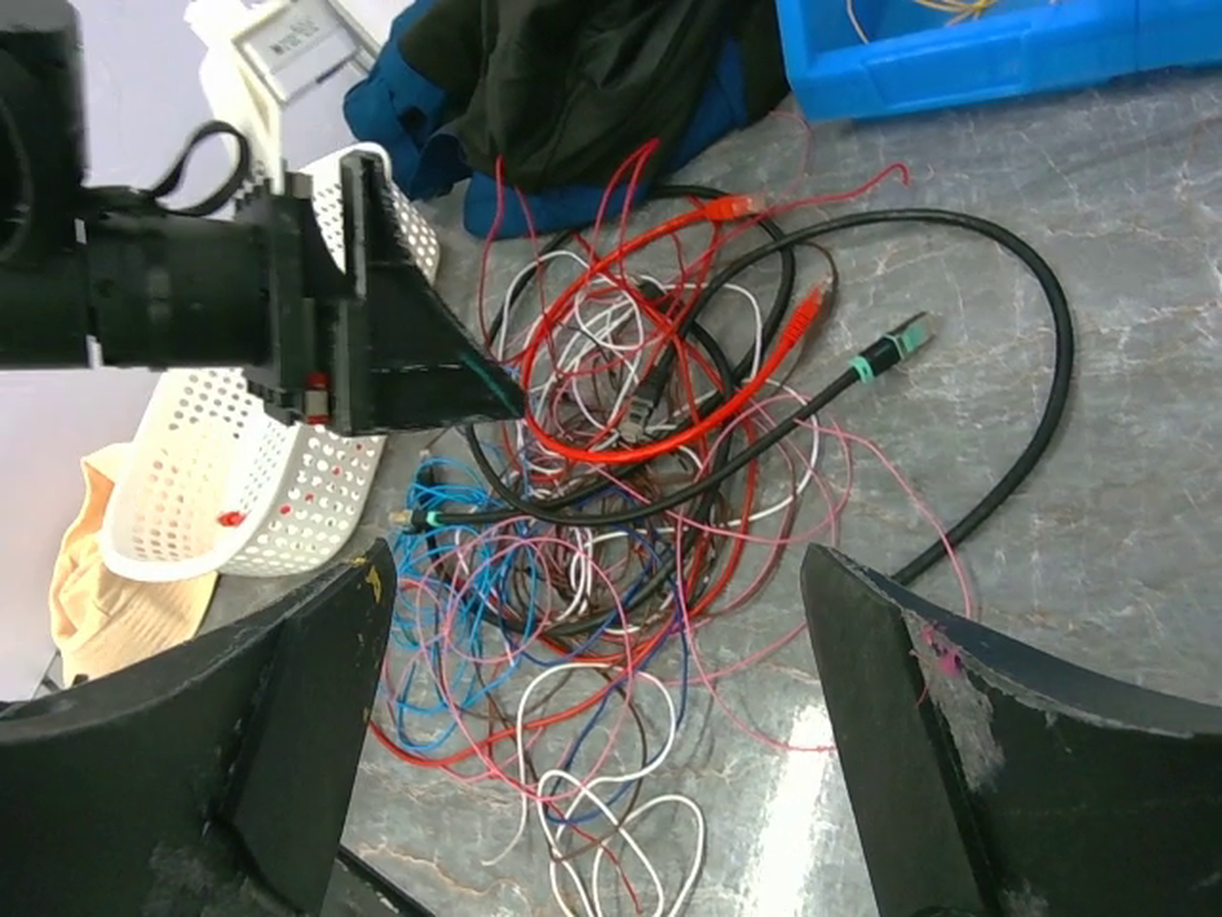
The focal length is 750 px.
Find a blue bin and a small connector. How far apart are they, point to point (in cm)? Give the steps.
Blue bin: pixel (1028, 46), depth ≈ 32.5 cm
Small connector: pixel (902, 342), depth ≈ 33.9 cm
Difference across the image ≈ 13.9 cm
Depth difference = 33.9 - 32.5 = 1.4 cm
Straight-line distance = sqrt(difference across the image^2 + depth difference^2) = sqrt(13.9^2 + 1.4^2) = 14.0 cm
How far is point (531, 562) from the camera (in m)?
0.415
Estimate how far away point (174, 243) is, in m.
0.246
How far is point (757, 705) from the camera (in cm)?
32.5
